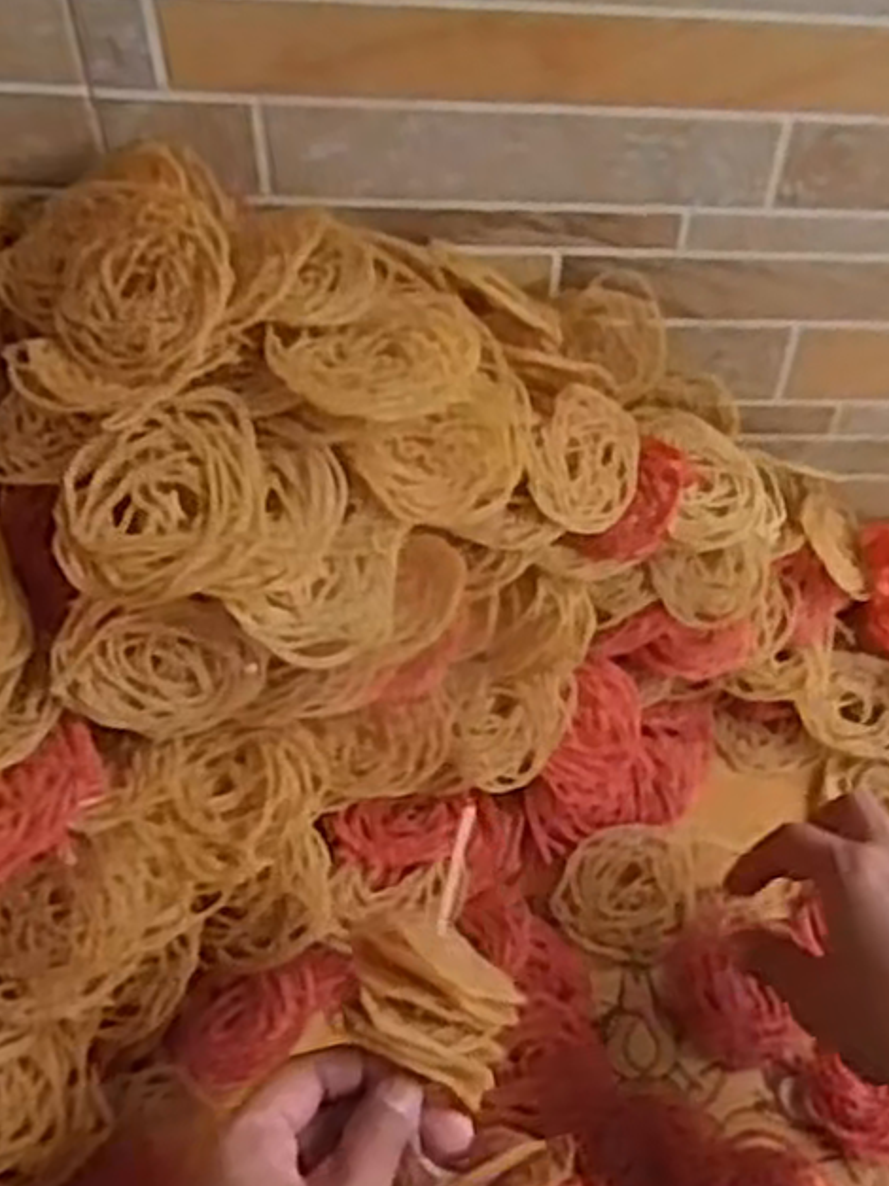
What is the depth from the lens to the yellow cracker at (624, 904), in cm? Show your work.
Opposite edges: (550, 897), (697, 897)
Real size across the view ≈ 6.2 cm
Apparent size = 697 - 550 = 147 px
Focal length ≈ 1410 px
Distance from the camera = focal length * real size / apparent size = 1410 * 6.2 / 147 = 59.5 cm
